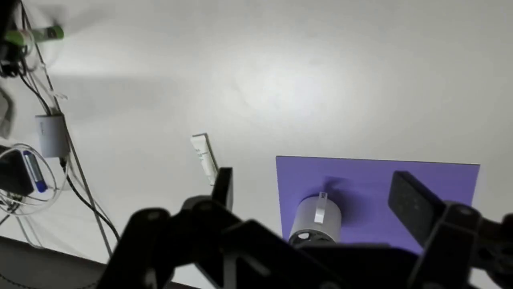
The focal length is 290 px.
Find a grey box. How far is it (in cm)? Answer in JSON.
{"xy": [52, 136], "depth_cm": 63.2}
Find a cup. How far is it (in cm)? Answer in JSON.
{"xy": [314, 216], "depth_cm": 49.9}
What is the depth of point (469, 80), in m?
0.405
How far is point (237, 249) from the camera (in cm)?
8.8
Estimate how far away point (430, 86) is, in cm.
42.2
